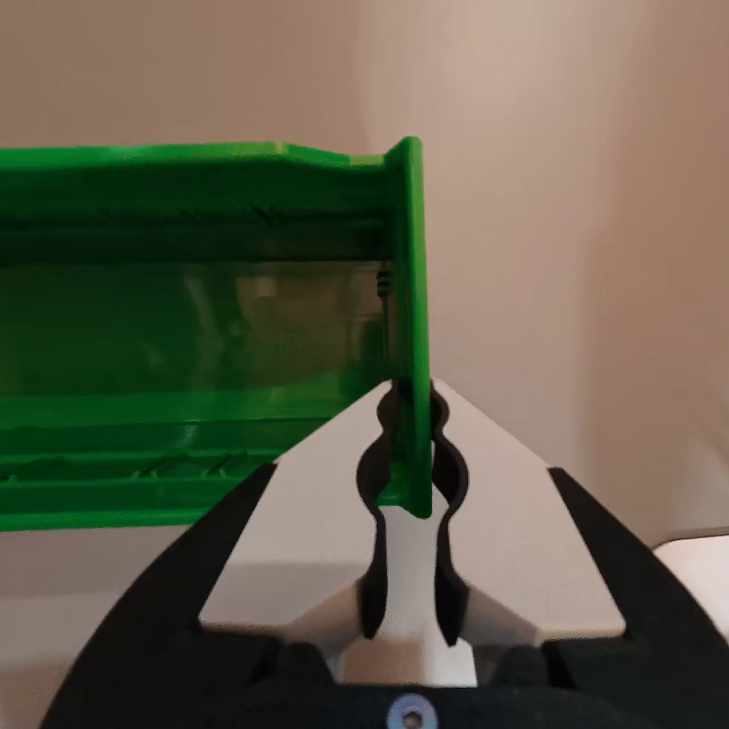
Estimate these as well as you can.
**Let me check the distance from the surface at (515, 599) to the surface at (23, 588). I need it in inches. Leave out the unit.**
13.7

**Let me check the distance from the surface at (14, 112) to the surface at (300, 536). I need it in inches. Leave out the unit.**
11.9

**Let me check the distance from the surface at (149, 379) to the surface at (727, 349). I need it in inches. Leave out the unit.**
13.4

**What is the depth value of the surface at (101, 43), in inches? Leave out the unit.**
10.5

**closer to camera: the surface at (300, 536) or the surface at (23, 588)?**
surface at (300, 536)

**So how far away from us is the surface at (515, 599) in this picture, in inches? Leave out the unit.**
2.4

